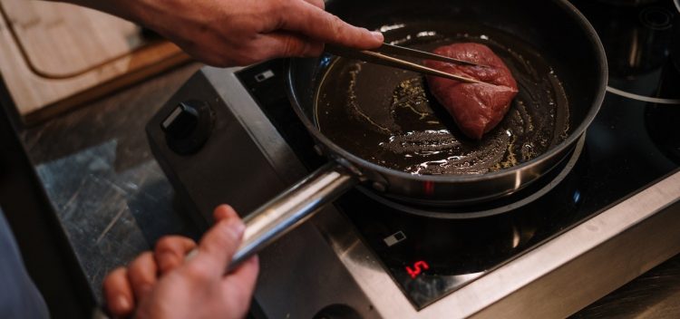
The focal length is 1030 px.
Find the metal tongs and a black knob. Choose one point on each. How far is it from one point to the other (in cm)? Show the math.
Metal tongs: at (402, 63), depth ~ 88.1 cm
Black knob: at (188, 126), depth ~ 93.3 cm
Gap in the image plane ~ 19.7 cm
Depth gap = 93.3 - 88.1 = 5.2 cm
Straight-line distance = sqrt(gap in the image plane**2 + depth gap**2) = sqrt(19.7**2 + 5.2**2) = 20.4 cm
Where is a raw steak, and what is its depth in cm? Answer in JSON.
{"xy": [473, 96], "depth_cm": 90.3}
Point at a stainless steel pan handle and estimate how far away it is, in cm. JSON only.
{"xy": [292, 208], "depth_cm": 77.5}
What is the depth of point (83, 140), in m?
1.092
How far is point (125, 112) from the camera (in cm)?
111.8
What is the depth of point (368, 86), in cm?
94.8
